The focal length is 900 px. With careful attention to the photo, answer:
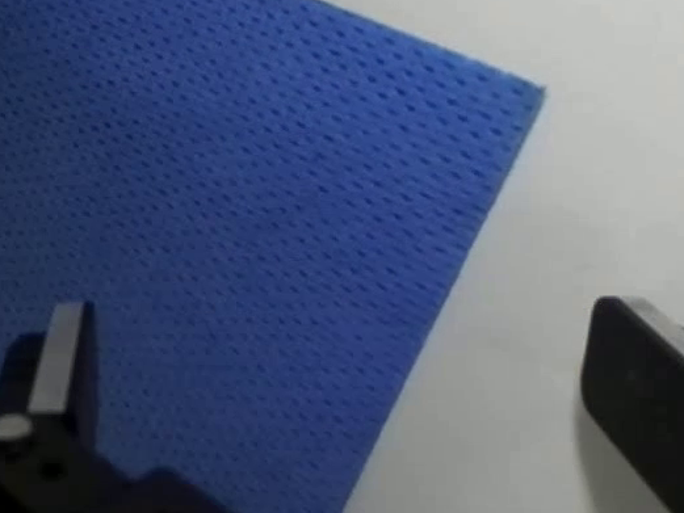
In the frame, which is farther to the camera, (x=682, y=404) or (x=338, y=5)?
(x=338, y=5)

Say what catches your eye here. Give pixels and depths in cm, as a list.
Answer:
- blue placemat [175,181]: 21.3 cm

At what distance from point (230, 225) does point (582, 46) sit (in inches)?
3.23

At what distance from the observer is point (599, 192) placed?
0.579 feet

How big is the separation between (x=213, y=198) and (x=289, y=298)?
0.030m

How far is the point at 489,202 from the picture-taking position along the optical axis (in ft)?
0.603

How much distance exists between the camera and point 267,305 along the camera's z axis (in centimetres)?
20.5

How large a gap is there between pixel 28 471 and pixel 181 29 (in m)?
0.134

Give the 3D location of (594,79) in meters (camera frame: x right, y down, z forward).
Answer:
(0.045, -0.033, 0.175)

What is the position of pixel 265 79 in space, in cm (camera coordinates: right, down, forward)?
(-1.7, -4.0, 20.1)

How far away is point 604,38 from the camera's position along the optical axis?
0.570 ft

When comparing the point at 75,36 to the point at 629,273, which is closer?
the point at 629,273

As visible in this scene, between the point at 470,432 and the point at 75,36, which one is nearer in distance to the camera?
the point at 470,432

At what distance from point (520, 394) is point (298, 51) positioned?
8.4 centimetres

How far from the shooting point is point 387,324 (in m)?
0.194

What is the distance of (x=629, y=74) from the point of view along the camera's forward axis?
173 mm

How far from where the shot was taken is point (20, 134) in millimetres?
229

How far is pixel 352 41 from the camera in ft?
0.631
